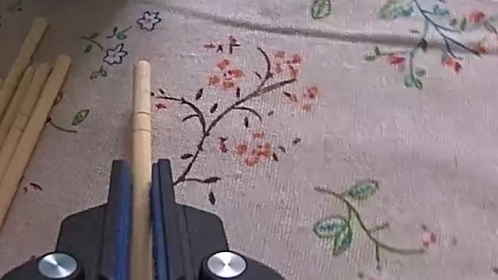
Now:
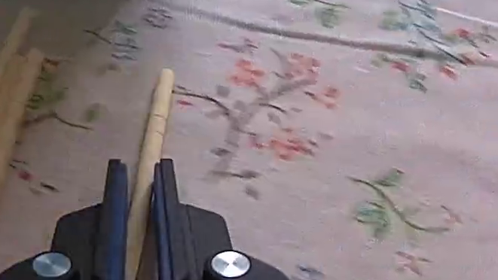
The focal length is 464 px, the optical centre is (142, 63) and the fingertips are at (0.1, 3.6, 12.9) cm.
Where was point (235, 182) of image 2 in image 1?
[201, 188]
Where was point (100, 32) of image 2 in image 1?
[96, 38]
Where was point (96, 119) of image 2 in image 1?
[84, 124]
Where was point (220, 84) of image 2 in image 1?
[198, 86]
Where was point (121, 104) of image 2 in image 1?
[106, 109]
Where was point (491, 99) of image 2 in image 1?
out of view
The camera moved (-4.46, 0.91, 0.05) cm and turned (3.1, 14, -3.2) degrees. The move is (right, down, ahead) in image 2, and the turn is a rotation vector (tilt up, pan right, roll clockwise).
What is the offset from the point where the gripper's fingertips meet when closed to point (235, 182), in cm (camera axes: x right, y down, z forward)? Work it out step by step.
Match in image 1: (201, 188)
Lens distortion: small
Corrected for the turn = (201, 188) rotated by (-3.1, -14, 3.2) degrees = (79, 216)
Parallax in x = 79 − 235 = -156 px
Pixels from centre = 79 − 142 = -63 px
Depth = (focal length × move right − pixels from centre × move ahead) / parallax = (464 × (-4.46) − (-63) × 0.05) / (-156) = (-2069.44 − (-3.15)) / (-156) = -2066.29 / (-156) = 13.2 cm
Right of the camera ≈ 2.8 cm
Down from the camera ≈ 3.5 cm
From the fingertips = (right, down, depth) − fingertips = (2.8, 3.5, 13.2) − (0.1, 3.6, 12.9) = (2.7, -0.1, 0.3) cm
Between the fingers? maybe
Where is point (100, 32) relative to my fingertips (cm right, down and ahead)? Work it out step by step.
Match in image 1: (96, 38)
Lens distortion: small
Corrected for the turn = (96, 38) rotated by (-3.1, -14, 3.2) degrees = (-23, 57)
Parallax in x = -23 − 100 = -123 px
Pixels from centre = -23 − 142 = -165 px
Depth = (focal length × move right − pixels from centre × move ahead) / parallax = (464 × (-4.46) − (-165) × 0.05) / (-123) = (-2069.44 − (-8.25)) / (-123) = -2061.19 / (-123) = 16.8 cm
Right of the camera = (x − centre x) × depth / focal length = (100 − 142) × 16.8 / 464 = -1.5 cm
Down from the camera = (y − centre y) × depth / focal length = (32 − 63) × 16.8 / 464 = -1.1 cm
From the fingertips = (right, down, depth) − fingertips = (-1.5, -1.1, 16.8) − (0.1, 3.6, 12.9) = (-1.6, -4.7, 3.9) cm
Between the fingers? no
